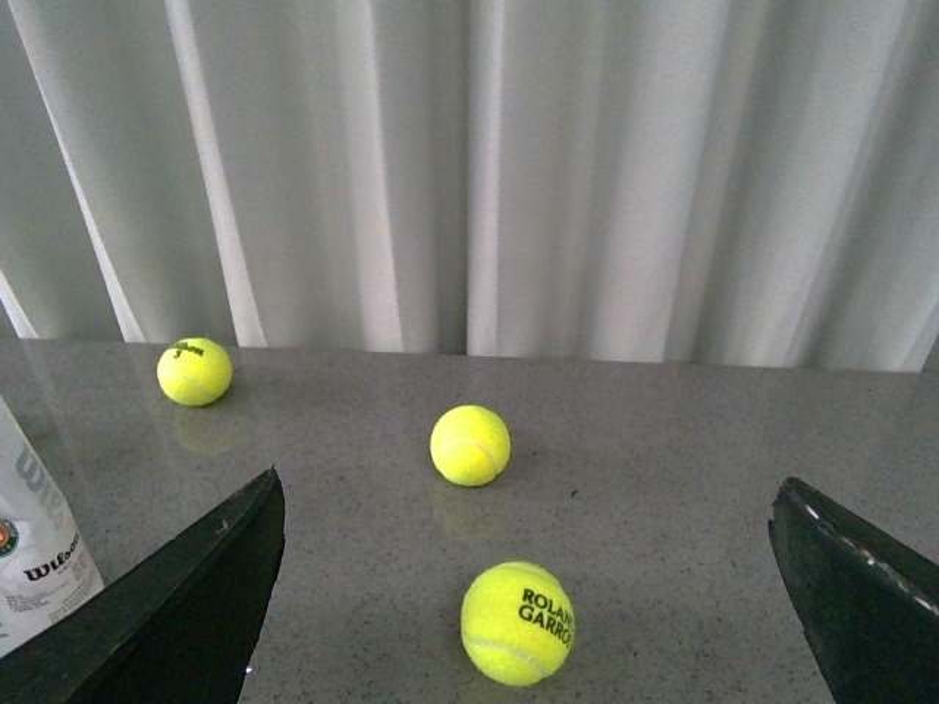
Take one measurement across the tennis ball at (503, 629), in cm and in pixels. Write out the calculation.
Real size ≈ 6.6 cm
Edges: (465, 649), (567, 598)
Size in pixels = sqrt((567 - 465)^2 + (649 - 598)^2) = 114 px
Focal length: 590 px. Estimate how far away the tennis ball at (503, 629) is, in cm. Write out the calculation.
Depth = focal length * real size / size in pixels = 590 * 6.6 / 114 = 34.2 cm
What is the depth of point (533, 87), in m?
0.55
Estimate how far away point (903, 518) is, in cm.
48.0
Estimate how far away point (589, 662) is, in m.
0.36
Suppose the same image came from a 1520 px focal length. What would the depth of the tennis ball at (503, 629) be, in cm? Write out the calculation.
Depth = focal length * real size / size in pixels = 1520 * 6.6 / 114 = 88.0 cm
